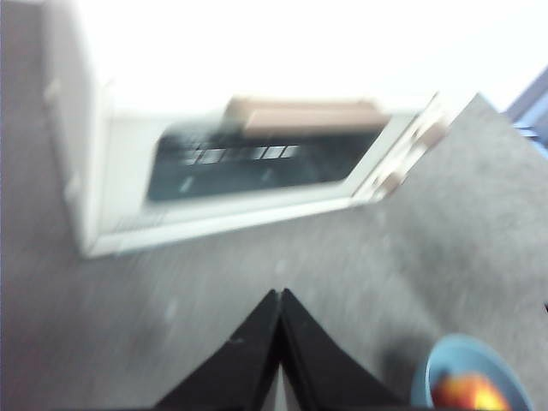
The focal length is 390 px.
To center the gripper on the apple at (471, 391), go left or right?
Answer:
Right.
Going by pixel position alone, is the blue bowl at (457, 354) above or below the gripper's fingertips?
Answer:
Below.
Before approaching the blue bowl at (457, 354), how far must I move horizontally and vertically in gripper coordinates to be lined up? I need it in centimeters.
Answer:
Right by 17.6cm, down by 20.5cm.
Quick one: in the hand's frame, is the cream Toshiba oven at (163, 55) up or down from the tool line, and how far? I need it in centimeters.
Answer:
Up by 7.4cm.
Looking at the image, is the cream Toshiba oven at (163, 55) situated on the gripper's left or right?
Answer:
Left.
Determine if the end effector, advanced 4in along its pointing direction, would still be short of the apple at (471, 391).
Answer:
Yep.
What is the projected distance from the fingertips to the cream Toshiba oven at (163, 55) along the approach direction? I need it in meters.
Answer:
About 0.143m.
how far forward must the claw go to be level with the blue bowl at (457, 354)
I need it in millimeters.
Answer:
About 209mm.
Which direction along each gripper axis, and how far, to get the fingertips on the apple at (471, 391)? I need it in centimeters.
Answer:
Right by 16.9cm, down by 20.6cm, forward by 16.3cm.
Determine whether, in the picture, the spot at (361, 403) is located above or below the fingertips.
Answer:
Below.
